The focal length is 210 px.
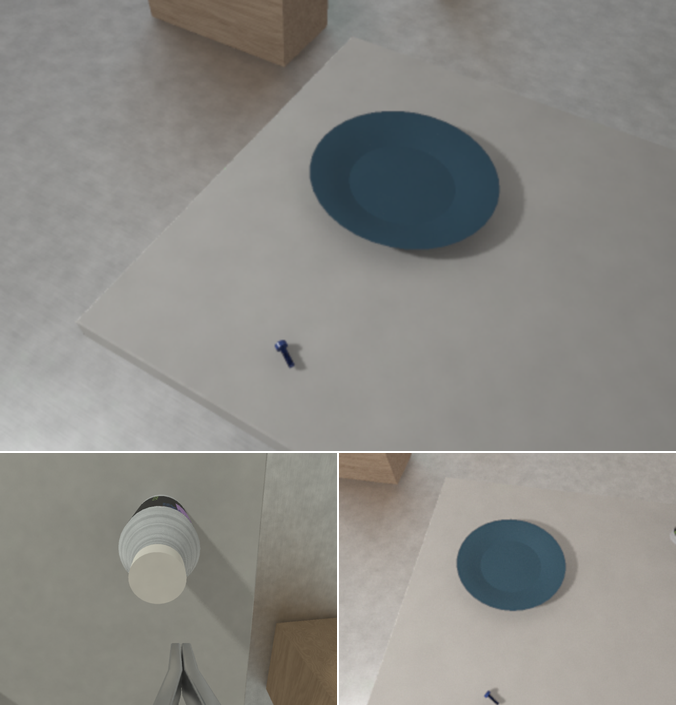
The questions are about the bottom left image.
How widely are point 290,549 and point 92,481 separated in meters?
1.078

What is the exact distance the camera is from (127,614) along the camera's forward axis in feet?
0.962

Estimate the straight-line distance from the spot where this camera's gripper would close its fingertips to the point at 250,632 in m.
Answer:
0.223

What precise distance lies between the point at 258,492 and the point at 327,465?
0.951 metres

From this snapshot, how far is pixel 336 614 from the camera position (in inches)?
48.59

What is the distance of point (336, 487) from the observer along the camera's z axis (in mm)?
923

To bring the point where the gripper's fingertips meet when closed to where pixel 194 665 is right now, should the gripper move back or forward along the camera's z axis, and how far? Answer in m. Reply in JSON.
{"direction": "back", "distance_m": 0.018}

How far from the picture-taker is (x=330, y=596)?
117.8 centimetres

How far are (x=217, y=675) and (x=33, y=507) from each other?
1.154 ft

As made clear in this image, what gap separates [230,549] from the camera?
9.95 inches

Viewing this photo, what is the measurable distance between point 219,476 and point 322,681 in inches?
41.73

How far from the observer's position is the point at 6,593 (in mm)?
275

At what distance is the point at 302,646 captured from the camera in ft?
3.545

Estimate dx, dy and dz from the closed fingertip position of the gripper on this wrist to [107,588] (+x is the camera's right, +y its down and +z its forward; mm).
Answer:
(-86, -33, 151)

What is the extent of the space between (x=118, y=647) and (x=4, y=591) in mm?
169

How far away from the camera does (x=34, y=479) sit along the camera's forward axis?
21.6cm

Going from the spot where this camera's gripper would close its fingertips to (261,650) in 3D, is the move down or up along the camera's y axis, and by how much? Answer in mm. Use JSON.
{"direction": "down", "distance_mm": 413}

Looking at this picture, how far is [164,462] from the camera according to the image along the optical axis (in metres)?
0.211

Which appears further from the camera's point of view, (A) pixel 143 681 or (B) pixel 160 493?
(A) pixel 143 681

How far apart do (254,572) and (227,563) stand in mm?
38

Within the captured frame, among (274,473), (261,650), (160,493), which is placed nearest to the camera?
(160,493)

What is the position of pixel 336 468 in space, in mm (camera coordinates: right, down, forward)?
(704, -466, 891)

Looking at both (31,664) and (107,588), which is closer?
(107,588)

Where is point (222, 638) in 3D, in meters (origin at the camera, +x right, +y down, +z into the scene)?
(0.081, 0.089, 0.315)

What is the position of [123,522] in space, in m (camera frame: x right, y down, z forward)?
(-0.050, -0.064, 0.236)

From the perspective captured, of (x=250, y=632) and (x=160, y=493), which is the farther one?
(x=250, y=632)

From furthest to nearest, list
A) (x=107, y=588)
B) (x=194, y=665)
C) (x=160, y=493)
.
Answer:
1. (x=107, y=588)
2. (x=160, y=493)
3. (x=194, y=665)
